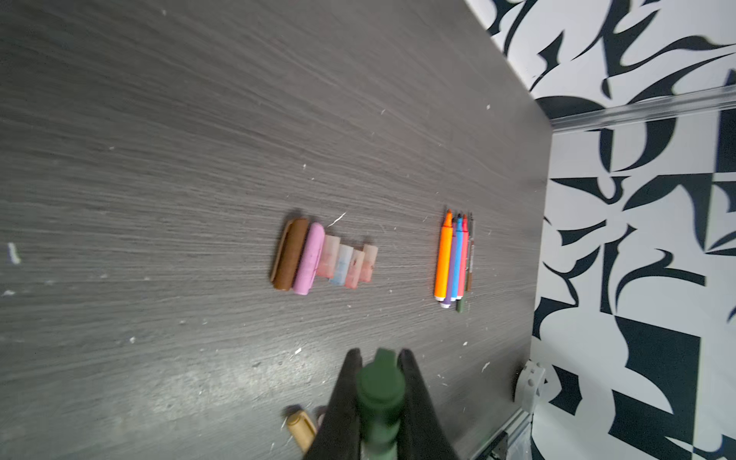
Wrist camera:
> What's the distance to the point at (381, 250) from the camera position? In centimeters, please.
29.6
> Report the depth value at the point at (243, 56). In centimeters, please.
18.9
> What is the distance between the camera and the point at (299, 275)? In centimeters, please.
21.8
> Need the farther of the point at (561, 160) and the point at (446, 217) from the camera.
point at (561, 160)
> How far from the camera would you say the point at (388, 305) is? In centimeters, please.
31.0
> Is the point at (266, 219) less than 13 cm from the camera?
No.
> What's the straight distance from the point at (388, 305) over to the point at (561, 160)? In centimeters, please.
73.6
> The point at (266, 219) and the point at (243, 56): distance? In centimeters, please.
11.4
